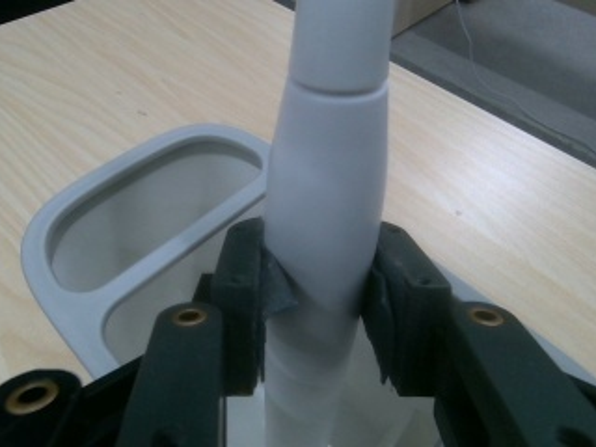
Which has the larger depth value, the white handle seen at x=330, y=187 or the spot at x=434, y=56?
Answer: spot at x=434, y=56
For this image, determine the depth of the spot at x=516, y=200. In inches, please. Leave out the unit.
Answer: 11.4
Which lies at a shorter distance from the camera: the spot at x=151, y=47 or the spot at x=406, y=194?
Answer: spot at x=406, y=194
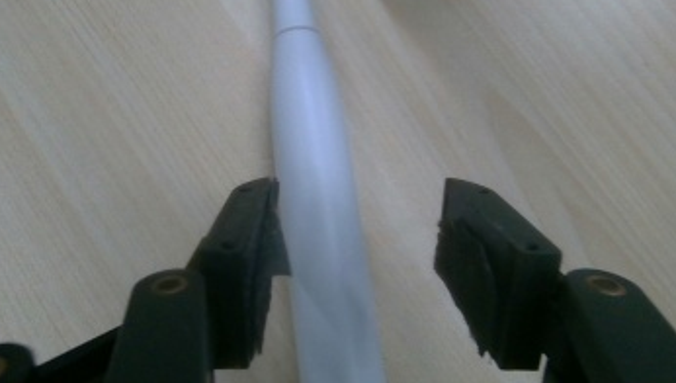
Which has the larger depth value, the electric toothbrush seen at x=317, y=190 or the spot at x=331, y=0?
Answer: spot at x=331, y=0
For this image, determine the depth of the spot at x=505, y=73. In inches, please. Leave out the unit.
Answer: 6.7
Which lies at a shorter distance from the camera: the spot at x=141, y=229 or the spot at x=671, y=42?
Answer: spot at x=141, y=229
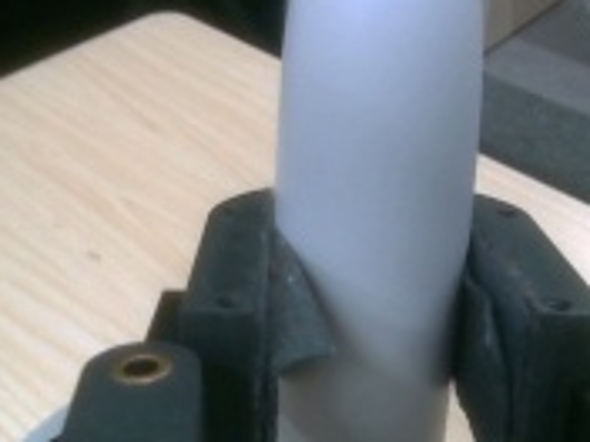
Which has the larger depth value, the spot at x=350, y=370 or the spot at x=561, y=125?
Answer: spot at x=561, y=125
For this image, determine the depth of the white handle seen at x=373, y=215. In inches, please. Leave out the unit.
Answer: 3.4
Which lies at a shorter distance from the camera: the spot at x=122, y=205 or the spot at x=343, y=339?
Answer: spot at x=343, y=339
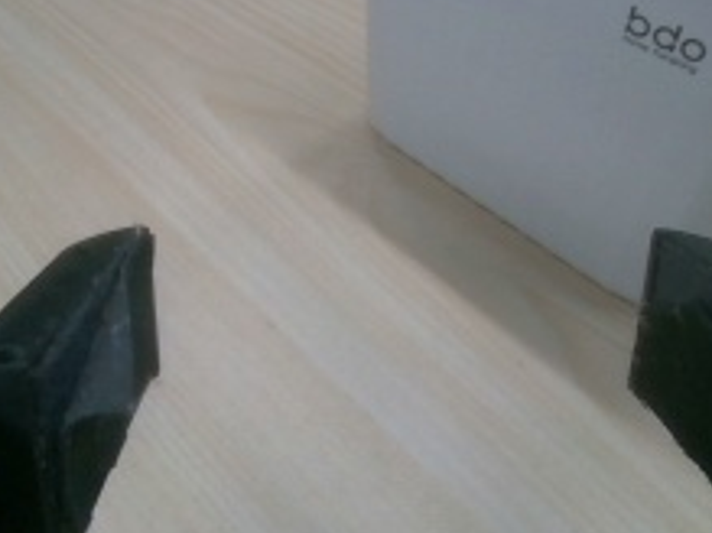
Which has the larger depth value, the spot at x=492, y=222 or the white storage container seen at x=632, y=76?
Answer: spot at x=492, y=222
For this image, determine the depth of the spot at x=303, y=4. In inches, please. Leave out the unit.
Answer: 13.6
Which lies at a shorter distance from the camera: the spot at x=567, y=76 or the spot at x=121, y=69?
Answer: spot at x=567, y=76
